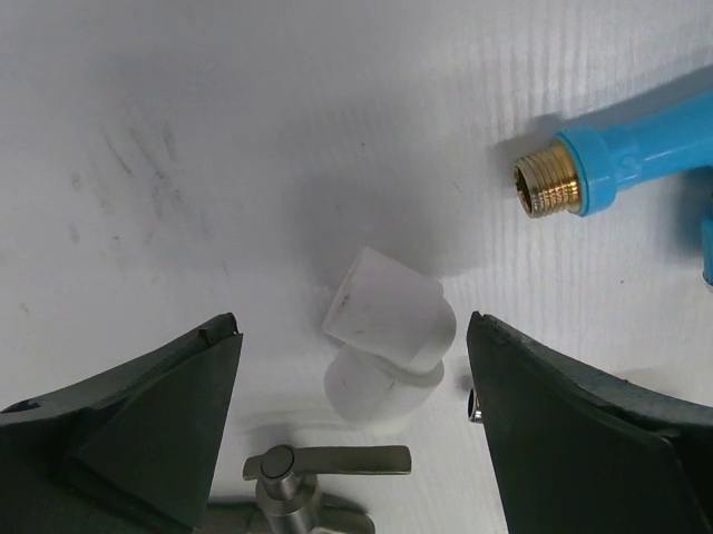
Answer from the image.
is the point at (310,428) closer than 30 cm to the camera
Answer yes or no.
Yes.
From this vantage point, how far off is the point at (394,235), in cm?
In camera coordinates, the point at (394,235) has a depth of 16.3 cm.
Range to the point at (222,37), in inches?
In this image, the depth of the point at (222,37) is roughly 5.3 in.
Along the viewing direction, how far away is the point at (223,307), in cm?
In this image, the depth of the point at (223,307) is roughly 18.1 cm.
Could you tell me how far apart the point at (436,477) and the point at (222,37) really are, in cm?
The 3D distance between the point at (436,477) and the point at (222,37) comes to 21.7 cm.
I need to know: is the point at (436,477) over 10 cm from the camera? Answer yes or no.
Yes.
